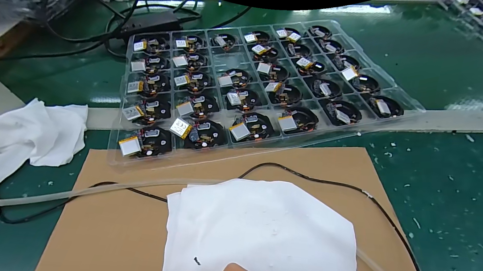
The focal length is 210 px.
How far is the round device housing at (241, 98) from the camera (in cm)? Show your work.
Endpoints: (226, 101), (260, 101)
Real size: about 5.2 cm
Size in the image = 260 - 226 = 34 px
Depth = focal length * real size / size in the image = 210 * 5.2 / 34 = 32.1 cm
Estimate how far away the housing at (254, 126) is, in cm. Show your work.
Endpoints: (231, 136), (274, 130)
Real size: about 6.0 cm
Size in the image = sqrt((274 - 231)^2 + (136 - 130)^2) = 43 px
Depth = focal length * real size / size in the image = 210 * 6.0 / 43 = 29.3 cm
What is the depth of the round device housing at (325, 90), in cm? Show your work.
Endpoints: (311, 87), (341, 91)
Real size: about 4.9 cm
Size in the image = sqrt((341 - 311)^2 + (91 - 87)^2) = 30 px
Depth = focal length * real size / size in the image = 210 * 4.9 / 30 = 34.3 cm
